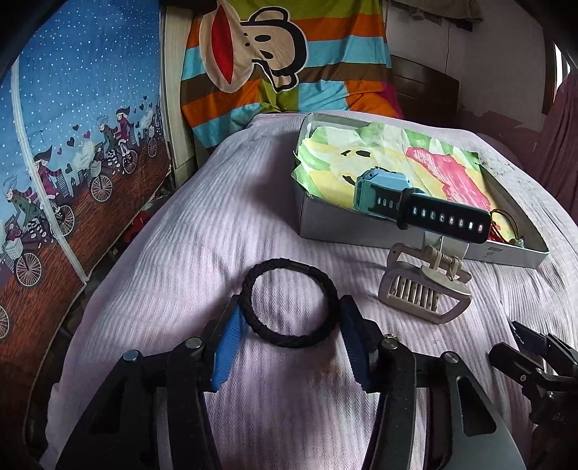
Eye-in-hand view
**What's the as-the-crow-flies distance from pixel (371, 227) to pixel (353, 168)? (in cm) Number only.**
13.3

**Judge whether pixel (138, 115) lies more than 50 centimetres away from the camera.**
Yes

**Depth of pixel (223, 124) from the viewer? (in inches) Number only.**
40.9

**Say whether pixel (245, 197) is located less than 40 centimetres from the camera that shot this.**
Yes

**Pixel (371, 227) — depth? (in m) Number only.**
0.140

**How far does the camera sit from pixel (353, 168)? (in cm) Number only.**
24.6

